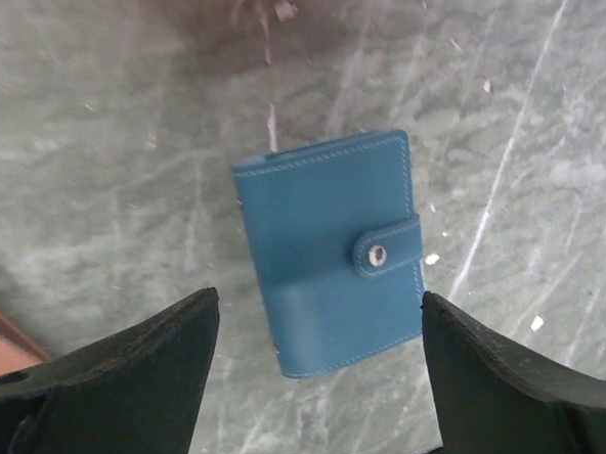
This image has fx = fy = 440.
Operator: From this photo, how wide is the blue card holder?
Robot: 78 millimetres
Operator: At what distance from the camera does the blue card holder appear?
Robot: 182 millimetres
